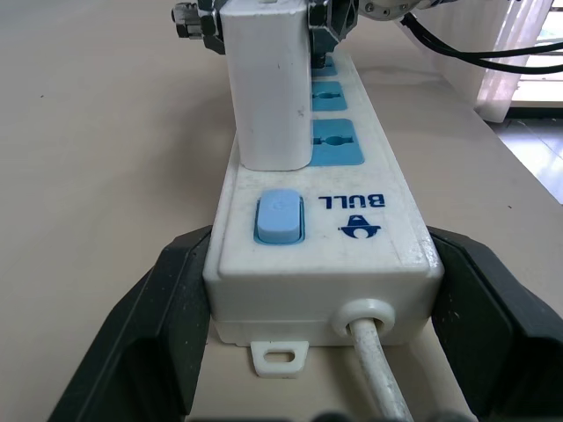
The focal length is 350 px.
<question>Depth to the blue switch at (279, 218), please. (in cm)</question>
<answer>approx. 8.8 cm</answer>
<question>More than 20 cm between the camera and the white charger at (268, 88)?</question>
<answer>no</answer>
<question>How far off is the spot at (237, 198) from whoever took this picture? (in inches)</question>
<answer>approx. 4.0 in</answer>
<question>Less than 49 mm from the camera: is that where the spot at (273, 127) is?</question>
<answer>no</answer>
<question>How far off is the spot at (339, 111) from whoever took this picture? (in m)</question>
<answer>approx. 0.143 m</answer>
